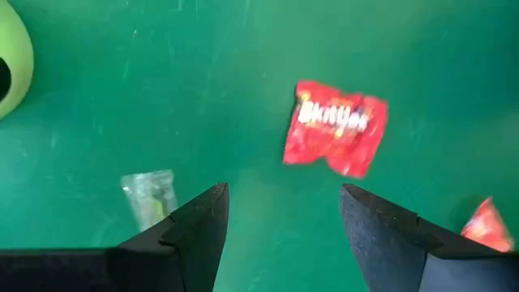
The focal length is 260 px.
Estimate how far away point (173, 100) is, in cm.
20.9
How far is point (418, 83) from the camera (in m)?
0.227
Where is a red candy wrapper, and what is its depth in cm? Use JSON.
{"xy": [339, 120], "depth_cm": 21.3}
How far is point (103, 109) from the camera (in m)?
0.205
